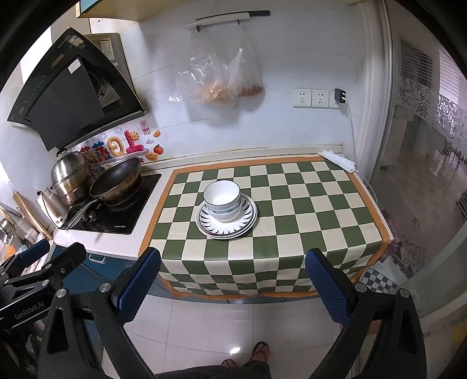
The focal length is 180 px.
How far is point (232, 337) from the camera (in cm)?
88.3
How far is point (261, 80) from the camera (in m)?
0.618
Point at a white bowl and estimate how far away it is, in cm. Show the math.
Position in the image: (221, 195)
Endpoints: (205, 201), (239, 190)
Size in the image = √((239 − 205)² + (201 − 190)²) = 36 px
Physical size ≈ 10.5 cm
Distance from the camera = focal length × physical size ÷ size in the image = 180 × 10.5 ÷ 36 = 52.5 cm
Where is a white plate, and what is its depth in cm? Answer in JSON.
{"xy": [216, 229], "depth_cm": 55.3}
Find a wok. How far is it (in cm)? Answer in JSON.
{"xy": [116, 177], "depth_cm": 79.4}
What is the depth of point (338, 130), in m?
0.737
